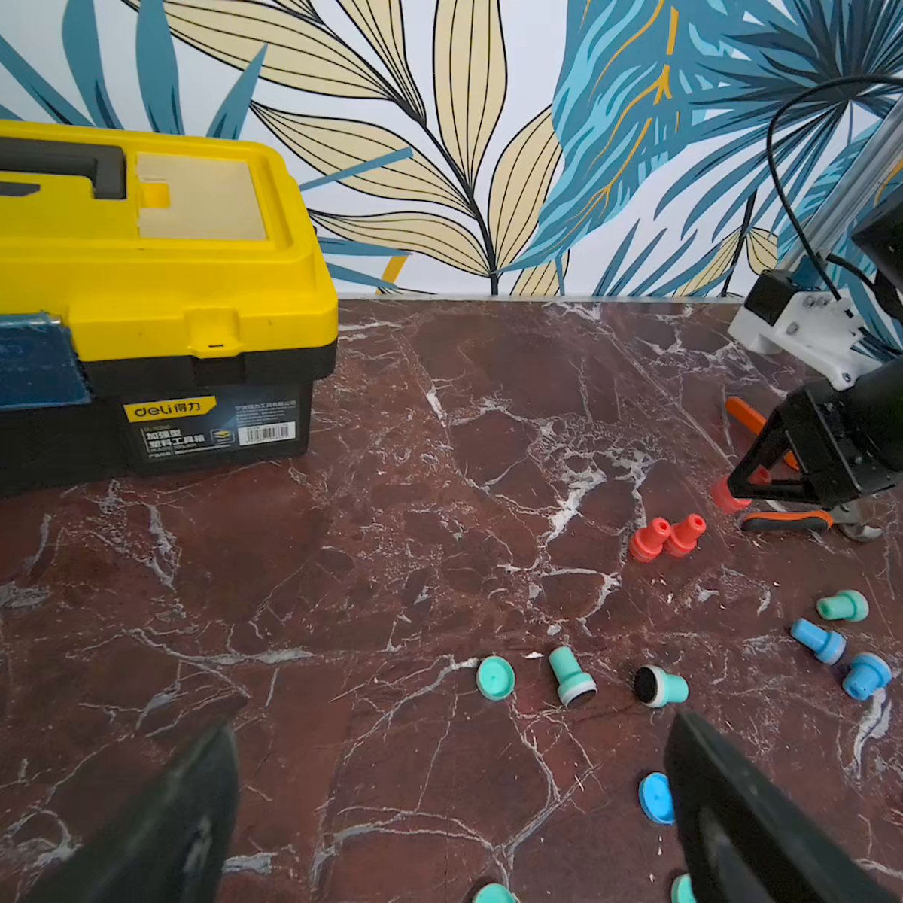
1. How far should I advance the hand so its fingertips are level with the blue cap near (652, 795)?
0.141 m
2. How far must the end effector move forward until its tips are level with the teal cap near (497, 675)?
0.191 m
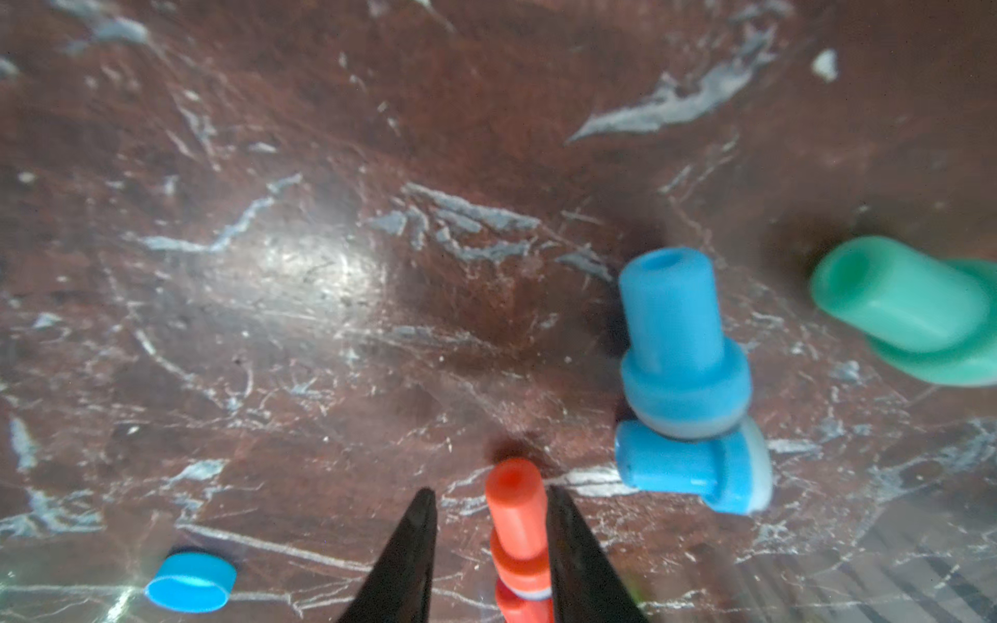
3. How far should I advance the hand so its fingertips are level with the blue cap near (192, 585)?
0.009 m
